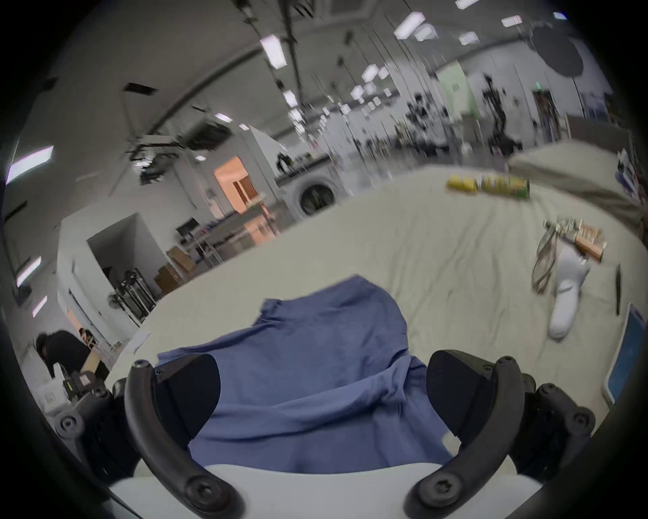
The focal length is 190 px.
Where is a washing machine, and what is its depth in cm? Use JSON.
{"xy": [311, 192], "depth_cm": 184.6}
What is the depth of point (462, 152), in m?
2.92
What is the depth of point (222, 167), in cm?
576.1
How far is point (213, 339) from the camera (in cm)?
42.1
